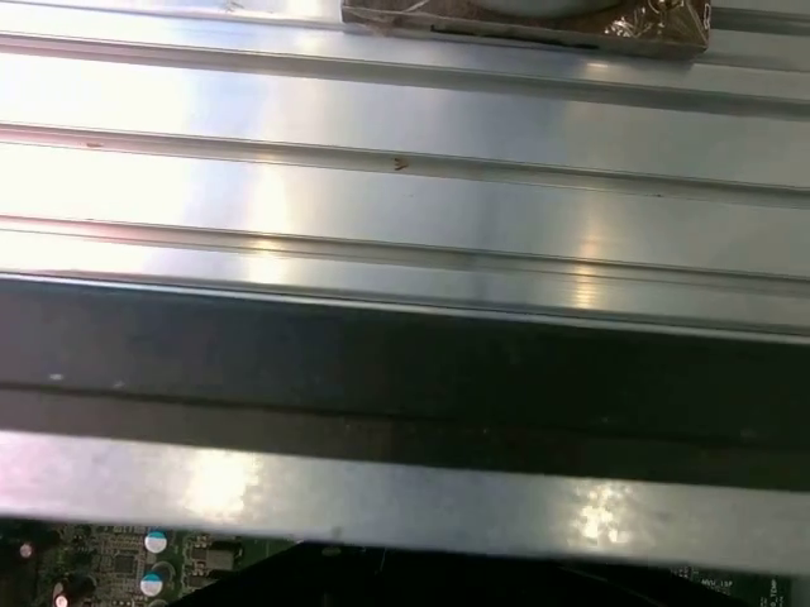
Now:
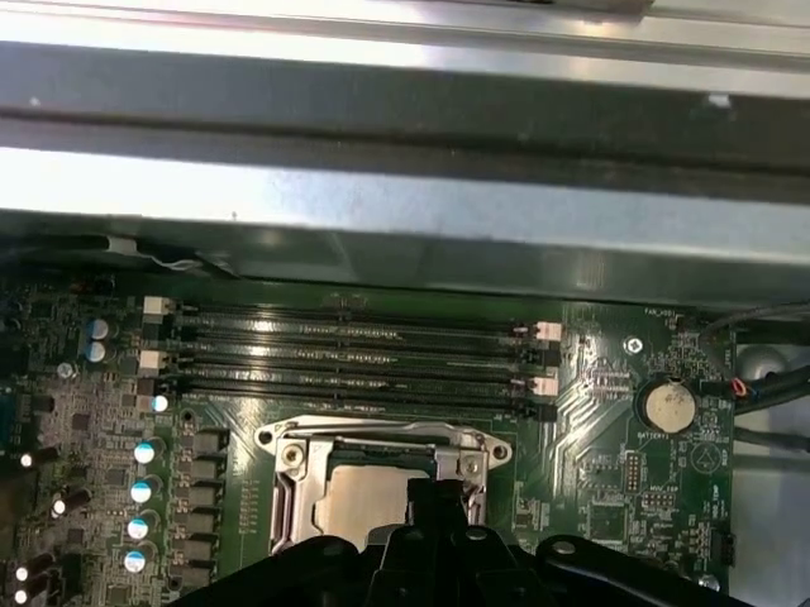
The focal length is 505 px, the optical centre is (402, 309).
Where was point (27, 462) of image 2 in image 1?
[27, 552]
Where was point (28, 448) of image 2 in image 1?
[30, 537]
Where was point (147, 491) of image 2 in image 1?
[158, 583]
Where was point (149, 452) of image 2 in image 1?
[162, 541]
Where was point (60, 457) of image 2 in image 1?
[62, 541]
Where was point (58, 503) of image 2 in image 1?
[60, 598]
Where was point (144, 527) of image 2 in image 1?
out of view
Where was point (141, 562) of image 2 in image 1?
out of view
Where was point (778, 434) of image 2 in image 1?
out of view
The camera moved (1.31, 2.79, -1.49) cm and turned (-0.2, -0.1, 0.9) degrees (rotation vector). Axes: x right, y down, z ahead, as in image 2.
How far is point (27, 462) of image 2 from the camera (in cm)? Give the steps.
Same point in image 1: (27, 552)
Lens distortion: small
Corrected for the turn = (27, 552) rotated by (0.2, 0.1, -0.9) degrees = (33, 555)
Disparity in y = 555 - 462 = 93 px
Pixels from centre = 555 - 309 = 246 px
Depth = (focal length · move down - pixels from centre · move ahead) / disparity = (505 · 2.79 - 246 · (-1.49)) / 93 = (1408.95 - (-366.54)) / 93 = 1775.49 / 93 = 19.1 cm
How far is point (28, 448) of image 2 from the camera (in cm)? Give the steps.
Same point in image 1: (30, 537)
Lens distortion: small
Corrected for the turn = (30, 537) rotated by (0.2, 0.1, -0.9) degrees = (36, 540)
Disparity in y = 540 - 448 = 92 px
Pixels from centre = 540 - 309 = 231 px
Depth = (focal length · move down - pixels from centre · move ahead) / disparity = (505 · 2.79 - 231 · (-1.49)) / 92 = (1408.95 - (-344.19)) / 92 = 1753.14 / 92 = 19.1 cm
